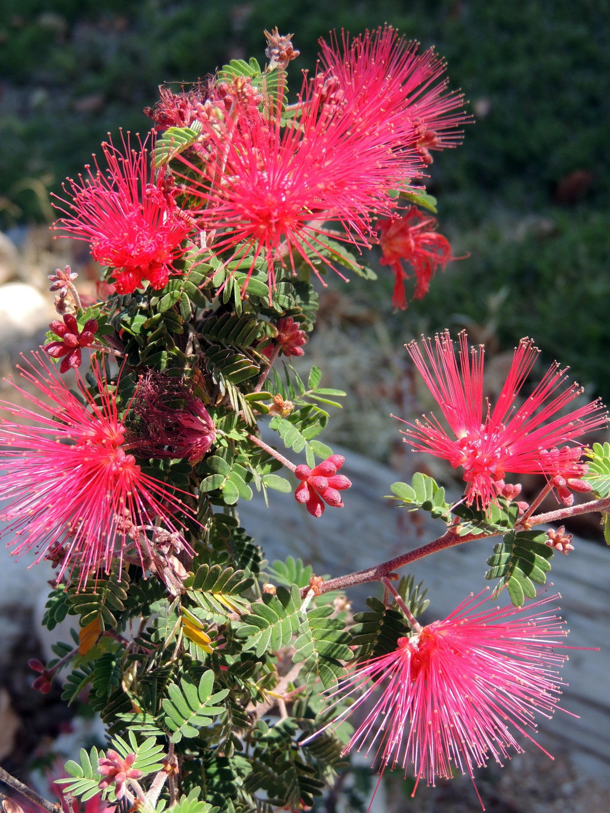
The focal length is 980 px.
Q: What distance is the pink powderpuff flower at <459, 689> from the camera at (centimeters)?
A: ~17.1 cm.
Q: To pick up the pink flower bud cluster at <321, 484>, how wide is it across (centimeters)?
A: ~1.1 cm.
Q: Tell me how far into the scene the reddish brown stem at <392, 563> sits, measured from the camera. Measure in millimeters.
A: ~176 mm.
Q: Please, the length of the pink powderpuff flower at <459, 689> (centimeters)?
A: ~4.8 cm.
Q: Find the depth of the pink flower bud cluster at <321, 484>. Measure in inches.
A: ~6.5 in.
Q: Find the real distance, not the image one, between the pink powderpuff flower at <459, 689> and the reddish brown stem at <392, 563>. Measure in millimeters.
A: ~24 mm.
